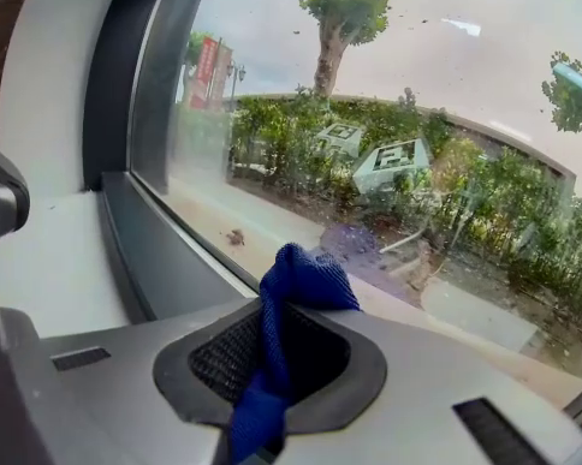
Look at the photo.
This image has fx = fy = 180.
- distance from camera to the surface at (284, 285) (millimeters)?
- Its depth is about 105 mm.
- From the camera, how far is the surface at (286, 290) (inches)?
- The surface at (286, 290) sits about 4.1 in away.
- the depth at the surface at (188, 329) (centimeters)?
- 6.4 cm from the camera.
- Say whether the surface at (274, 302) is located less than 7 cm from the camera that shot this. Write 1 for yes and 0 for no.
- 0
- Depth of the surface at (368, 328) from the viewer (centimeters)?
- That's 7.2 cm.
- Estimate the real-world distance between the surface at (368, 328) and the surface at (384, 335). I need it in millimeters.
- That's roughly 9 mm.
